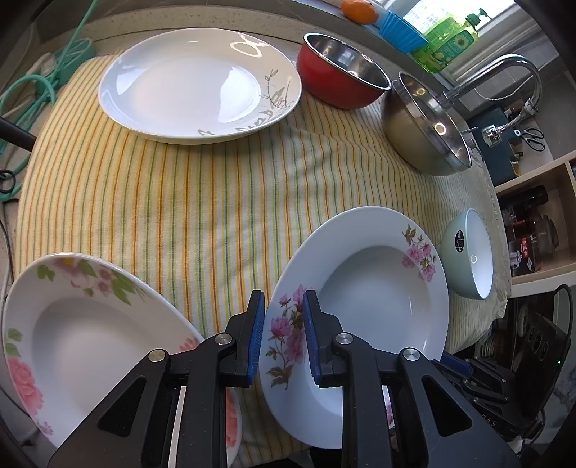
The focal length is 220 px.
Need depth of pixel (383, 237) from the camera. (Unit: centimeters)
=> 16.3 centimeters
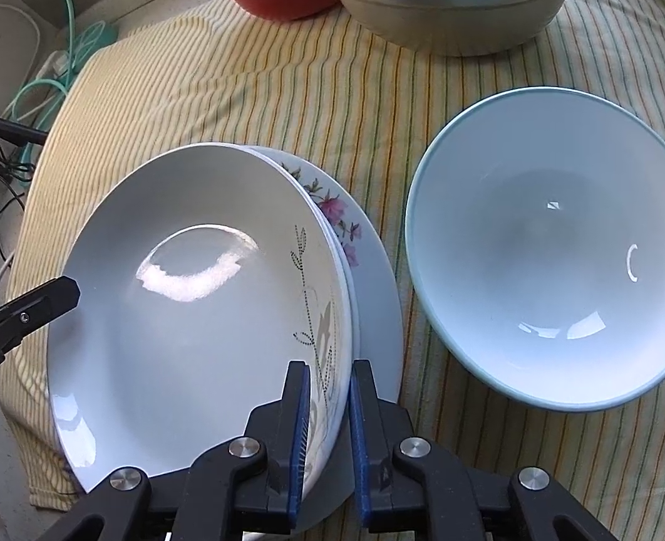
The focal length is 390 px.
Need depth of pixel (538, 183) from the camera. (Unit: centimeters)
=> 13.4 centimeters
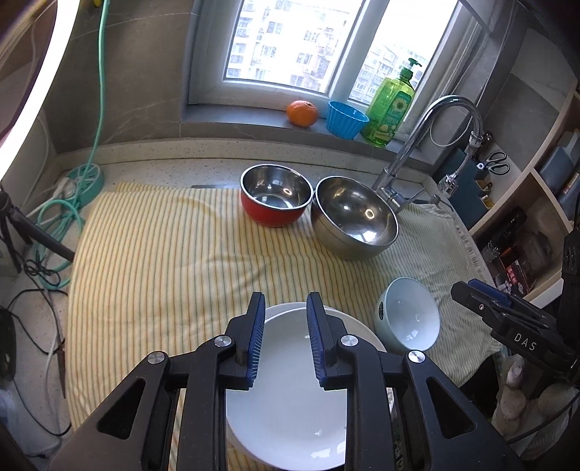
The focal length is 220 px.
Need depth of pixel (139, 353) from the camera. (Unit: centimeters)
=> 19.1 centimeters
